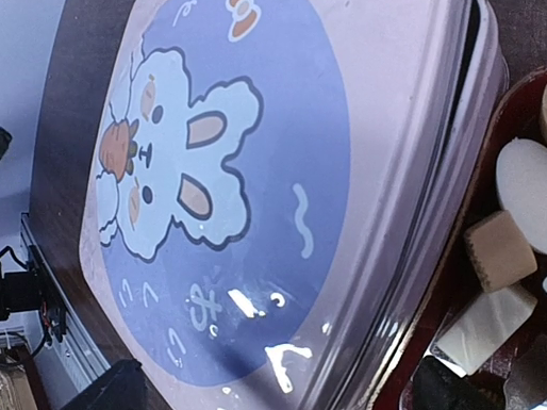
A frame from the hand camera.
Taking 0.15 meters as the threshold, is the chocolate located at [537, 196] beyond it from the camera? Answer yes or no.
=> No.
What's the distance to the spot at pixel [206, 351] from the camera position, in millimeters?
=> Approximately 108 millimeters.
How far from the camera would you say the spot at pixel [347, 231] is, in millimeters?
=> Approximately 78 millimeters.
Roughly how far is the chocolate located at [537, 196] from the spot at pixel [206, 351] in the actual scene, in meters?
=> Approximately 0.115 meters.
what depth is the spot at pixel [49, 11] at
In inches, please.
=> Approximately 19.5 inches.
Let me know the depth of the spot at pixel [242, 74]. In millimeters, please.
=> Approximately 97 millimeters.
